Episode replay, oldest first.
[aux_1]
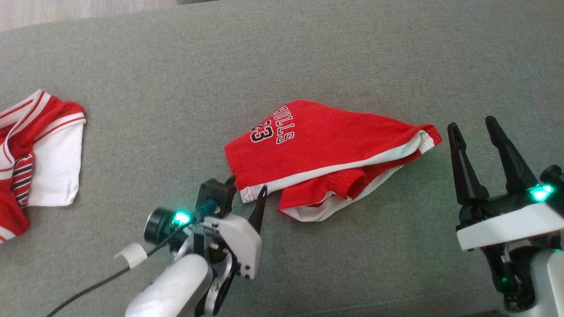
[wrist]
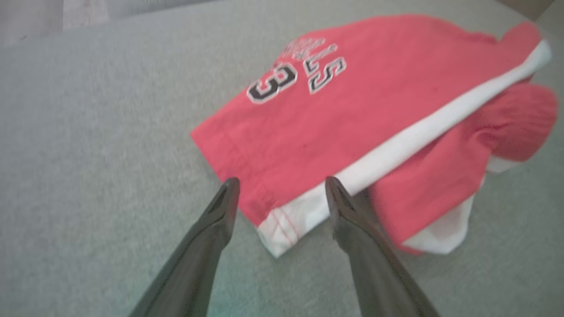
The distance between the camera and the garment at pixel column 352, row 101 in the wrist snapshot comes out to 0.12 m.
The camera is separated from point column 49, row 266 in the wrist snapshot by 0.10 m.
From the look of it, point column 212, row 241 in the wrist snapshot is 0.07 m from the camera.
